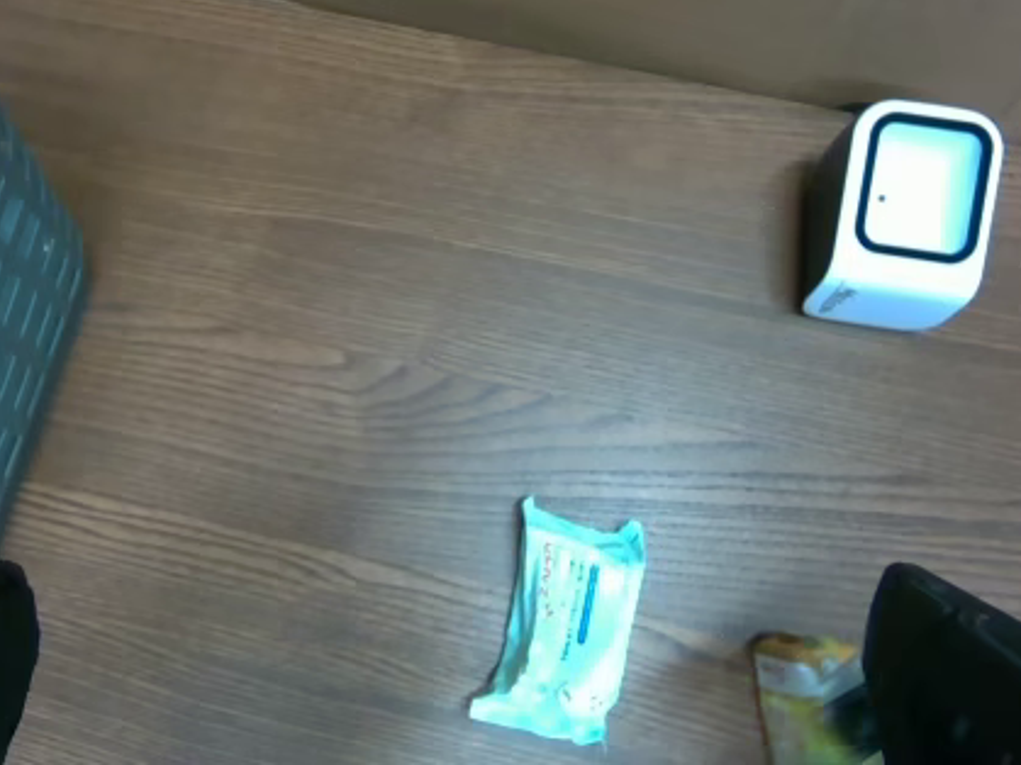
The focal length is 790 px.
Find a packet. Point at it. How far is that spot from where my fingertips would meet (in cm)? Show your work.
Where the fingertips would meet: at (430, 610), depth: about 9.5 cm
Packet: at (549, 695), depth: about 43.0 cm
Forward = object depth - fingertip depth = 43.0 - 9.5 = 33.5 cm
Right of the fingertips: about 6.1 cm
Down from the fingertips: about 16.5 cm
Straight-line distance = sqrt(forward^2 + right^2 + down^2) = sqrt(33.5^2 + 6.1^2 + 16.5^2) = 37.8 cm
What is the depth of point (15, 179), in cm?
38.8
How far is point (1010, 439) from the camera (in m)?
0.501
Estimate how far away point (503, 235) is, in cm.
54.1
